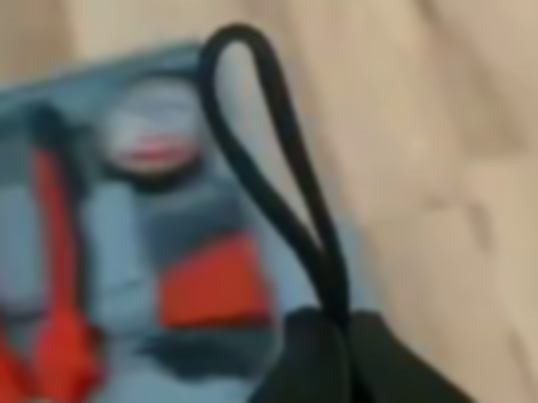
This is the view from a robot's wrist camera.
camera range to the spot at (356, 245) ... 26.4 cm
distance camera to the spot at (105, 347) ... 23.8 cm
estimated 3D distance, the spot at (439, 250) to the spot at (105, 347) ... 11.4 cm
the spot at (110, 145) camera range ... 27.0 cm
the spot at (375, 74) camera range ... 29.4 cm
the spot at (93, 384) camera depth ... 23.2 cm
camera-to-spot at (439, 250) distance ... 26.1 cm
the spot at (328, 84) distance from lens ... 29.4 cm
